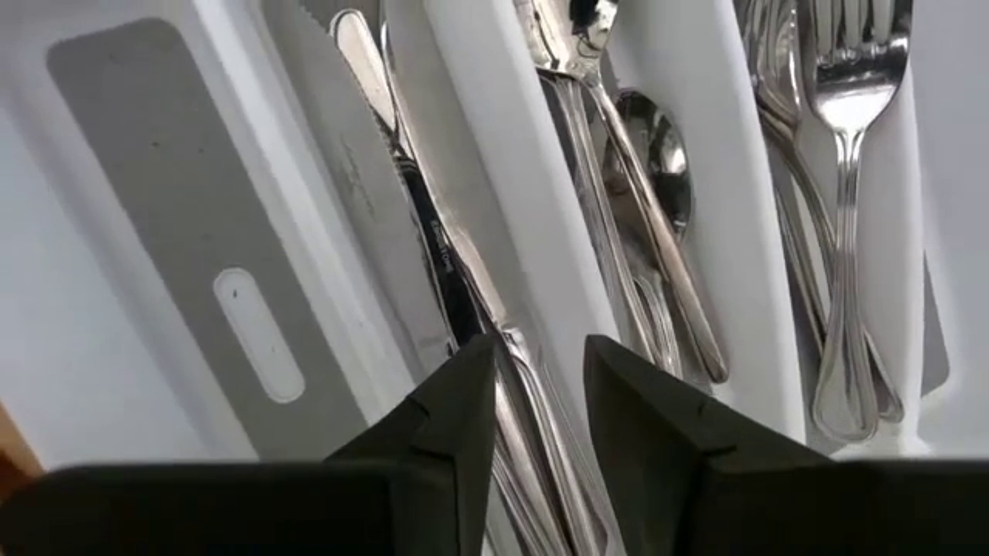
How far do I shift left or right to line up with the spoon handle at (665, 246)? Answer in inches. 1.7 in right
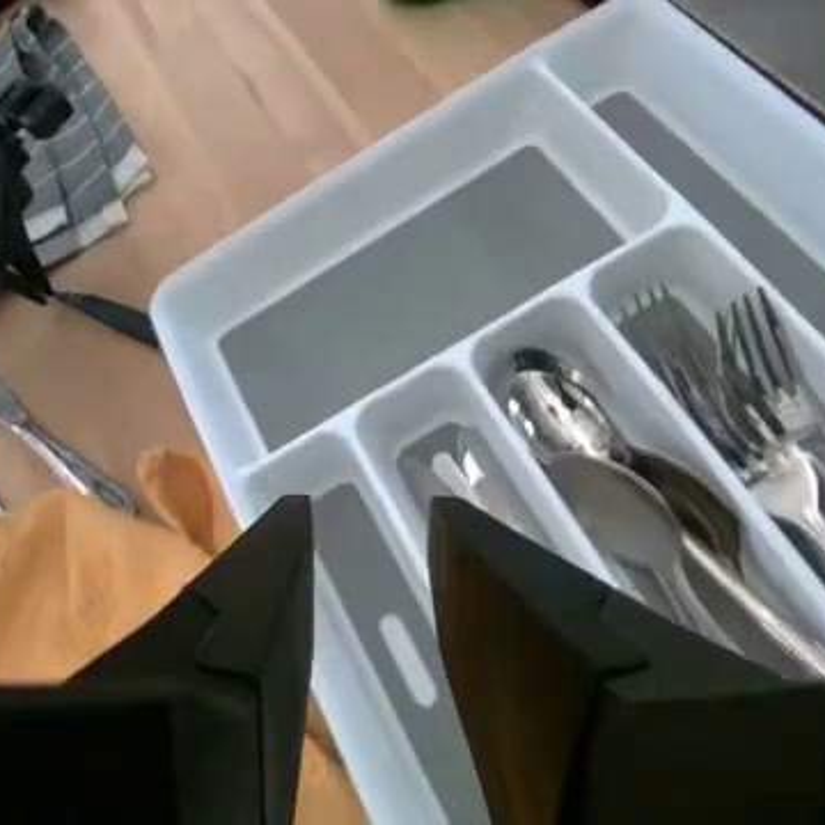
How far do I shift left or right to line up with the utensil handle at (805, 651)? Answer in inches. 6.8 in right
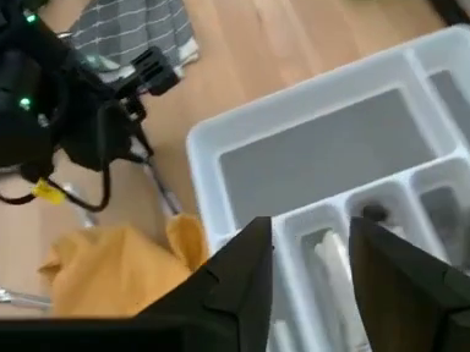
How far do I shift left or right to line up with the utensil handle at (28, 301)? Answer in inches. 10.9 in left
